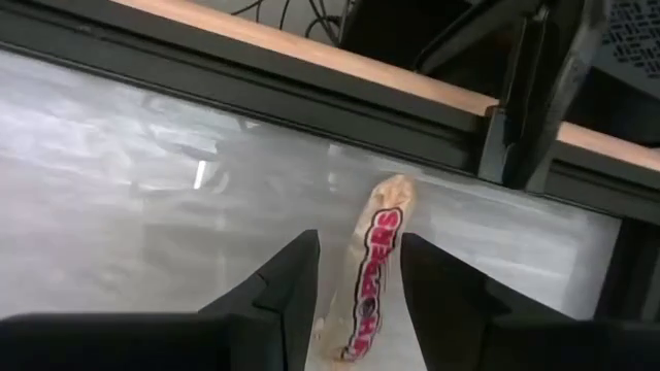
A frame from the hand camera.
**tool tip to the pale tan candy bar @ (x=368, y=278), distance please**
The Euclidean distance from the gripper fingertips to the pale tan candy bar @ (x=368, y=278) is 0.022 m.

